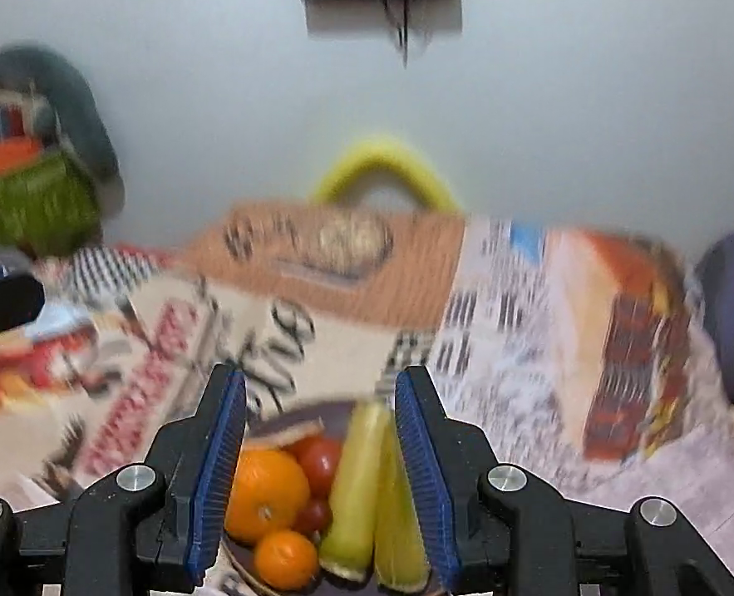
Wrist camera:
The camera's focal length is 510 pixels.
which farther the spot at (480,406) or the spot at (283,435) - The spot at (480,406)
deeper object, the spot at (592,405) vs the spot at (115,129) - The spot at (115,129)
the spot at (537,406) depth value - 0.424m
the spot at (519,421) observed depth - 0.415m
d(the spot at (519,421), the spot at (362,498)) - 0.174m
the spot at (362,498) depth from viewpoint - 0.301m
